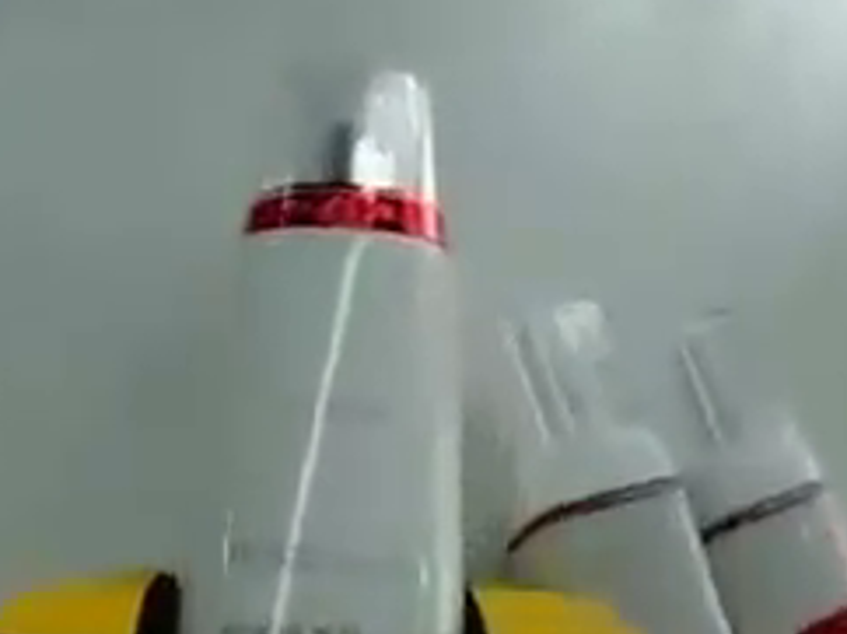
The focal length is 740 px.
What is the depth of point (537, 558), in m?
0.104
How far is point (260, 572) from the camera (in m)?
0.089
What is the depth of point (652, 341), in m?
0.133
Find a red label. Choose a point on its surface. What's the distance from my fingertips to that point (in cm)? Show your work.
Where the fingertips would meet: pixel (302, 529), depth ≈ 12.4 cm
Red label: pixel (302, 204), depth ≈ 12.5 cm
Forward = object depth − fingertip depth = 12.5 − 12.4 = 0.1 cm
Right of the fingertips ≈ 0.0 cm
Down from the fingertips ≈ -5.7 cm
Straight-line distance = √(forward² + right² + down²) = √(0.1² + 0.0² + (-5.7)²) = 5.7 cm
